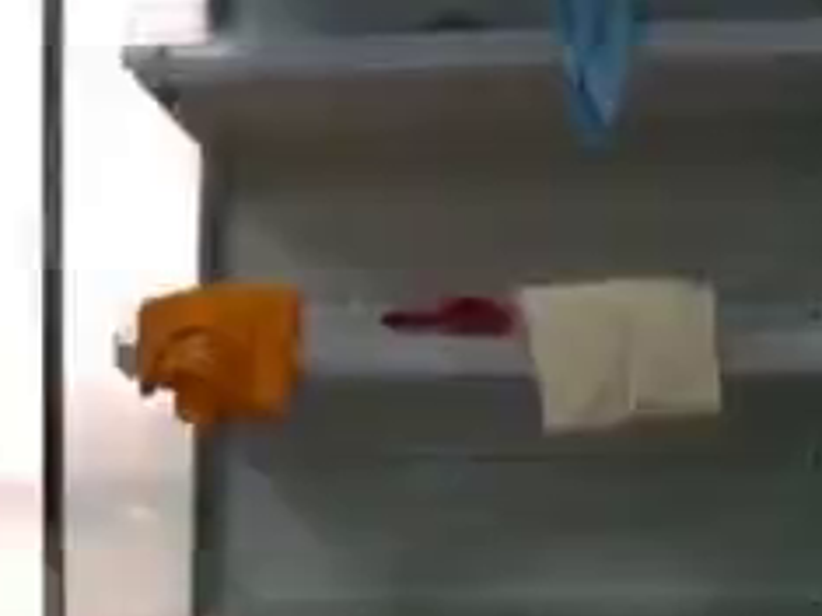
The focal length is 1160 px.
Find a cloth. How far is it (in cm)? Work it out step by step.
Pixel: (620, 330)
Edge pixels: (532, 362), (716, 343)
Size in pixels = sqrt((716 - 532)^2 + (362 - 343)^2) = 185 px
Physical size: about 19.3 cm
Distance from the camera = focal length * physical size / size in pixels = 1160 * 19.3 / 185 = 121.0 cm
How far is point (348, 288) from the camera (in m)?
1.664
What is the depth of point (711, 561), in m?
1.566
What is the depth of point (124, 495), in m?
1.374
